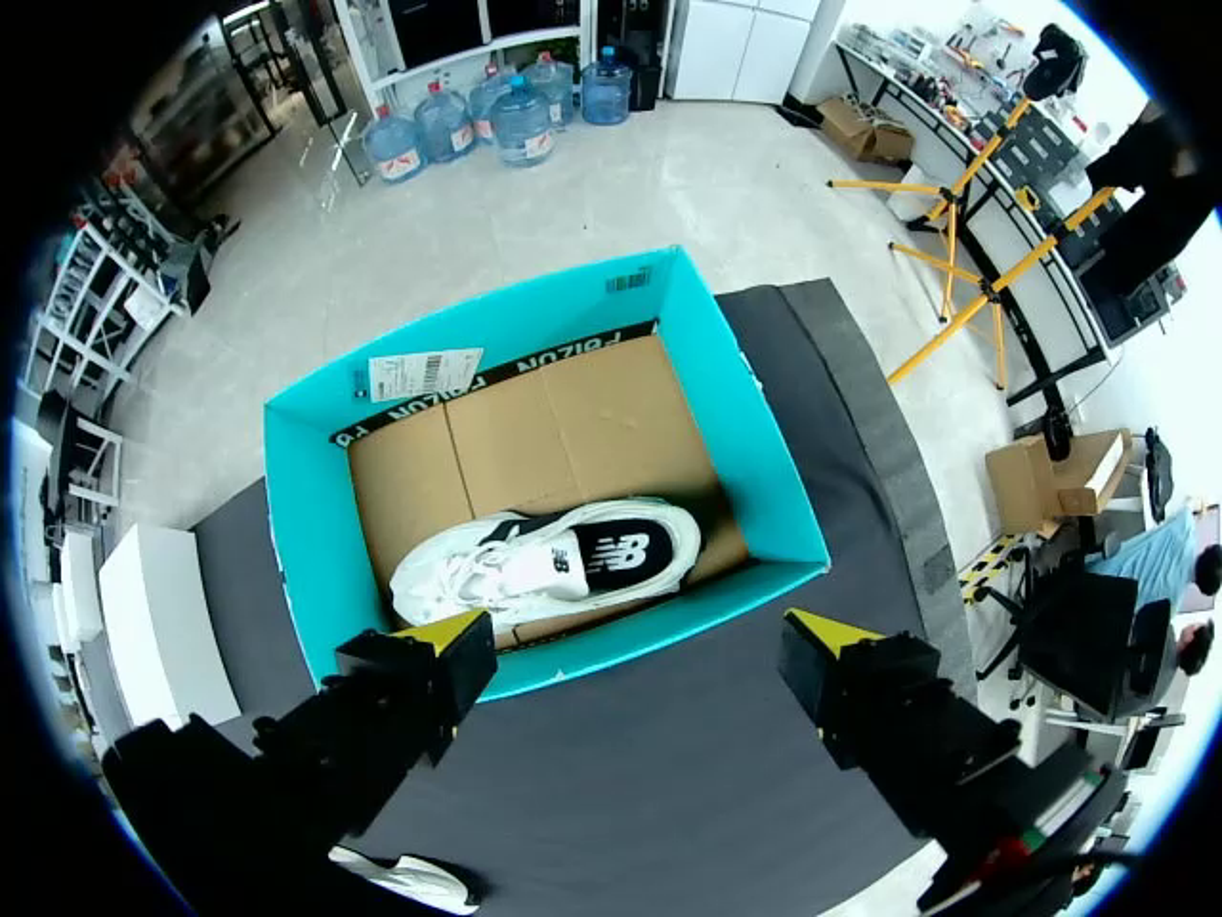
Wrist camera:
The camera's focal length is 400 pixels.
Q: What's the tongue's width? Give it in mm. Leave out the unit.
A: 41
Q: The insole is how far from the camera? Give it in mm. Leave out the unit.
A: 345
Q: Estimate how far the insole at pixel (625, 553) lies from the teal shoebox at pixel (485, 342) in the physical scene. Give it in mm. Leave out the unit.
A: 227
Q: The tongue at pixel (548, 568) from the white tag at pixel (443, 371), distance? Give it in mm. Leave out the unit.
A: 214
